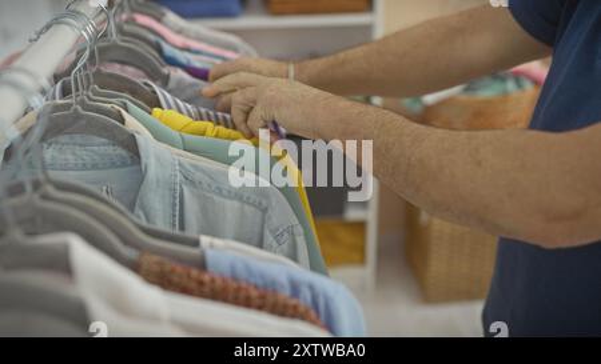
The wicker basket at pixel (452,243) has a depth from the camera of 2.6 m.
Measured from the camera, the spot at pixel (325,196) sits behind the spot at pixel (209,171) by 1.2 m.
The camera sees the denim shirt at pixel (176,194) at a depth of 1.3 m.
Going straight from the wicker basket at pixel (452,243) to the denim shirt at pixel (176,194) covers 1.4 m.
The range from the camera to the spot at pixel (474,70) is 1.6 m.
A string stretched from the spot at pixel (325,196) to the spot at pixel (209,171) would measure 1.2 m.
